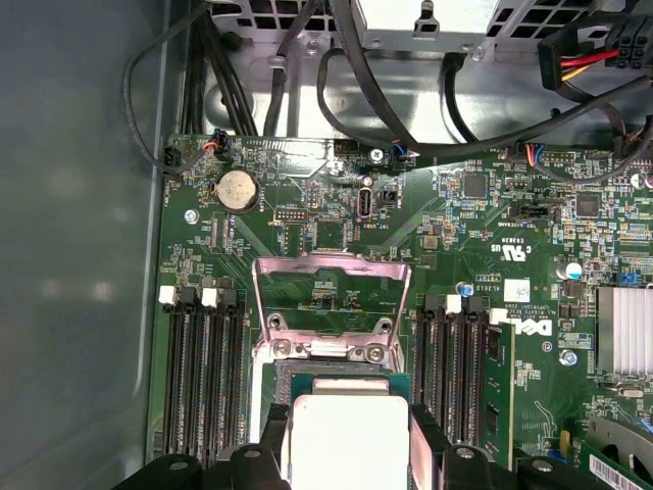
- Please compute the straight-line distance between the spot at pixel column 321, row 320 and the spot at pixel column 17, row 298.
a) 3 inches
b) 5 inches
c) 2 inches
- b
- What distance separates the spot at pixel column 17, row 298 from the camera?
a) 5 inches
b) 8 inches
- a
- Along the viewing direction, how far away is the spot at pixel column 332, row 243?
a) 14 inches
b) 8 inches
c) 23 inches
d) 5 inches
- b
